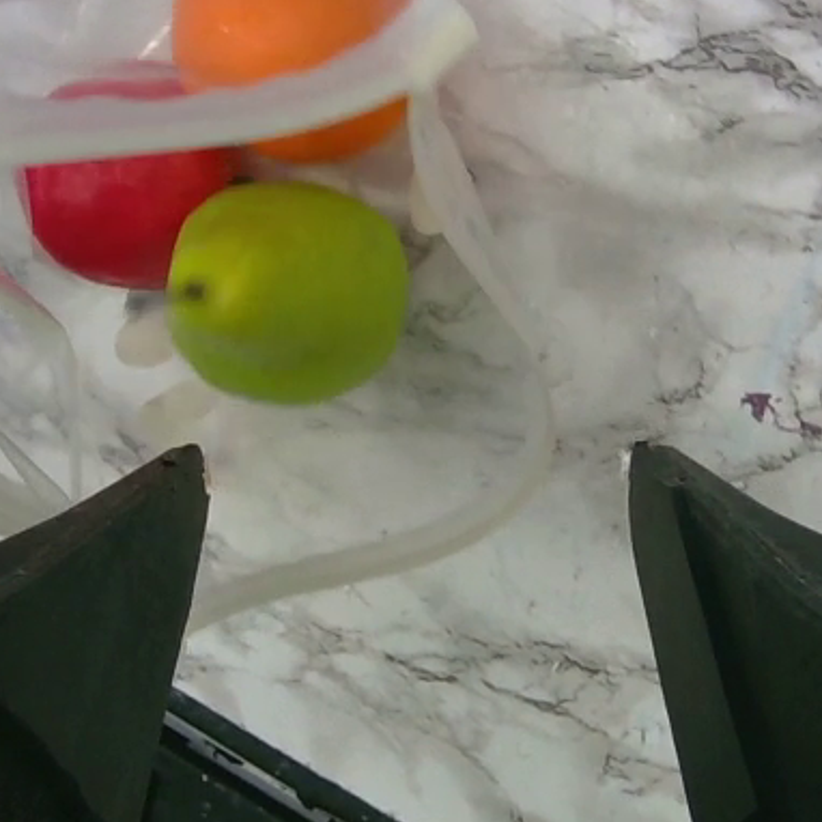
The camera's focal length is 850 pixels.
Q: Along the camera's axes, how far is it from the green fruit at (287,267) to the red apple at (106,214) in each of left/right, up/down and forward/back? A rough figure will do.
A: Left by 58 millimetres, up by 19 millimetres, forward by 24 millimetres
Q: Is the green fruit at (287,267) less than 200 millimetres wide?
A: Yes
